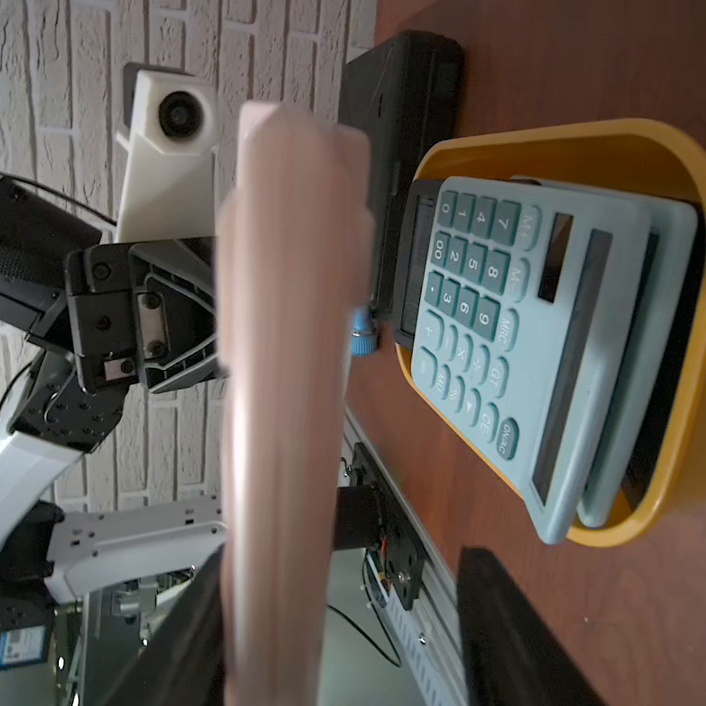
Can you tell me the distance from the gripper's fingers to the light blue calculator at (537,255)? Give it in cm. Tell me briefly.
14.5 cm in a straight line.
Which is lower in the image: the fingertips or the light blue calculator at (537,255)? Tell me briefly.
The fingertips are lower in the image.
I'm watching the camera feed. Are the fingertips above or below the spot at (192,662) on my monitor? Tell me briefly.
The fingertips appear above the spot at (192,662) in the camera image.
